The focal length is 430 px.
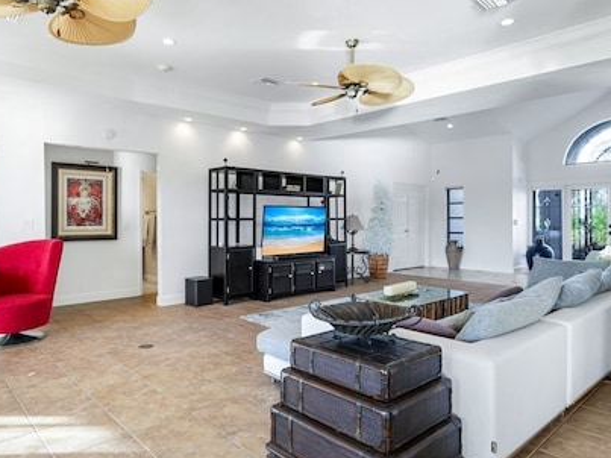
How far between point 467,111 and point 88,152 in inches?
212

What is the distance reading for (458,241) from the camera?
10599mm

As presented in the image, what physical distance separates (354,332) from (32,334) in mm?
3977

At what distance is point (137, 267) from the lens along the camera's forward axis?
6.68 metres

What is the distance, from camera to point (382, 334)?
6.84 ft

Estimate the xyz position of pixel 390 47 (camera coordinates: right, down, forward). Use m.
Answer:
(0.86, -1.89, 4.57)

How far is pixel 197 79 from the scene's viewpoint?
17.4ft

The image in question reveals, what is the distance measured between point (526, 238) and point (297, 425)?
9966mm

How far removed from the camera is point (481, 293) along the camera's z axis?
23.2 ft

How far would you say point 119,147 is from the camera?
5693 mm

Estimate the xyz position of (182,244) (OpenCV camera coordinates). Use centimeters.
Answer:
(-186, 24, 635)

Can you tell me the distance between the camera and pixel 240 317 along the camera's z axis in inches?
209

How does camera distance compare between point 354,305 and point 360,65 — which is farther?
point 360,65

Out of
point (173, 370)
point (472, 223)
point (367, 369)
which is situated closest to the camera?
point (367, 369)

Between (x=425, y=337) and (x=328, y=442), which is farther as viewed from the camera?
(x=425, y=337)

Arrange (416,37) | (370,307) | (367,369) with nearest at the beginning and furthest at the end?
(367,369) → (370,307) → (416,37)

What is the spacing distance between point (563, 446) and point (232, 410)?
75.3 inches

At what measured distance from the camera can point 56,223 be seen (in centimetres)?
574

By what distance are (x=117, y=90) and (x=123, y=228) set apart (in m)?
2.30

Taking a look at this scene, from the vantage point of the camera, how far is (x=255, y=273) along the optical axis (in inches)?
257

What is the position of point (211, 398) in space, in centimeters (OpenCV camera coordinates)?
(-67, 118, 298)

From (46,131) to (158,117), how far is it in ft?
4.89
